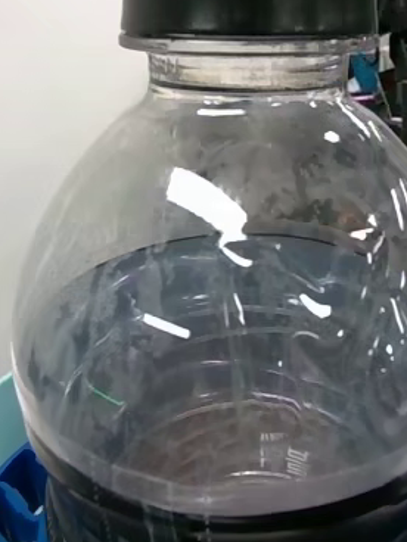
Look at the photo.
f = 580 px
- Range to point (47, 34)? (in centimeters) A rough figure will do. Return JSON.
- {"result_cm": 158}
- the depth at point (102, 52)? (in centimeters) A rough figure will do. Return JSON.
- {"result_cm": 172}
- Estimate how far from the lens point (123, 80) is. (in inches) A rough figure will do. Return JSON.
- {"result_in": 71}
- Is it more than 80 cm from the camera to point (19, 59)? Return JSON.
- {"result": true}
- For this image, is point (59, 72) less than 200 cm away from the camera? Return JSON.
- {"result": true}
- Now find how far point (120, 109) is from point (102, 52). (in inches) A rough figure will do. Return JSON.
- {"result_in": 7}
